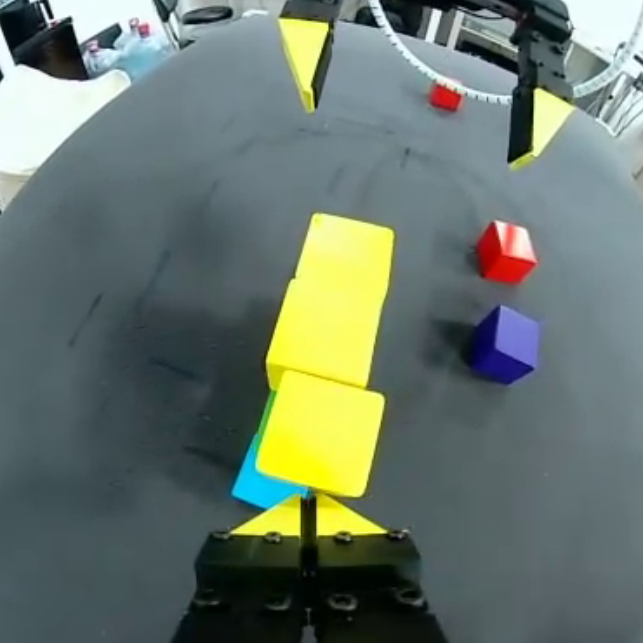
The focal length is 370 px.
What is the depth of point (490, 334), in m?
0.190
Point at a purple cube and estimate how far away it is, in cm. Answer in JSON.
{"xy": [504, 341], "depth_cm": 18.2}
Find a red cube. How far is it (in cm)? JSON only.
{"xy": [504, 251], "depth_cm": 20.7}
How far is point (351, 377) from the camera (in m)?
0.108
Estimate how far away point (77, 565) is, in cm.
15.3
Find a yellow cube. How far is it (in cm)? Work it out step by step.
Location: (322, 424)
Opposite edges: (268, 420), (373, 448)
Span in pixels = √((373 − 268)² + (448 − 420)²) = 109 px
Real span ≈ 3.1 cm
Distance from the camera = focal length × real span / span in pixels = 370 × 3.1 / 109 = 10.5 cm
